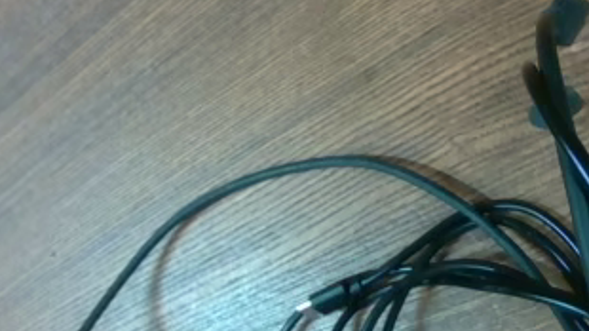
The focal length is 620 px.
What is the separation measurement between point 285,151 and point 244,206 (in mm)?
30

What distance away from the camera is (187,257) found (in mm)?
277

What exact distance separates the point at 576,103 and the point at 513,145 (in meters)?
0.02

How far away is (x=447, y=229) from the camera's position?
204 millimetres

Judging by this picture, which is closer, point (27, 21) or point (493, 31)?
point (493, 31)

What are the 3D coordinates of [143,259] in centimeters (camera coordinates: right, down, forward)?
(-6.6, 4.3, 28.9)

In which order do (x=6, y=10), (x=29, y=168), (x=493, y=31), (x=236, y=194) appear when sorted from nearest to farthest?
1. (x=493, y=31)
2. (x=236, y=194)
3. (x=29, y=168)
4. (x=6, y=10)

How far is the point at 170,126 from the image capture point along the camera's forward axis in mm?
294

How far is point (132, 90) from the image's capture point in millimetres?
312

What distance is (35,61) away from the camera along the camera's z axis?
359 mm

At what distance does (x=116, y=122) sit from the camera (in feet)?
1.03

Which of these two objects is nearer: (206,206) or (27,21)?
(206,206)

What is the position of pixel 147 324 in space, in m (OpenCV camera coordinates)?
(-0.065, 0.072, 0.286)

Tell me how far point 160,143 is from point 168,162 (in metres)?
0.01

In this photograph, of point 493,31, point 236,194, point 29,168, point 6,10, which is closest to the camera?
point 493,31

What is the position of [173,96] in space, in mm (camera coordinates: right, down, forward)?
(-52, -30, 295)

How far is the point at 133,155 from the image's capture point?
0.30 meters

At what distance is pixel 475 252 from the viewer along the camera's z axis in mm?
201

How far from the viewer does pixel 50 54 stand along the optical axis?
13.87 inches

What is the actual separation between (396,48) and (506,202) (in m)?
0.07

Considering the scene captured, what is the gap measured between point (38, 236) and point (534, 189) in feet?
0.83

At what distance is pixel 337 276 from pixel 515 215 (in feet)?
0.24
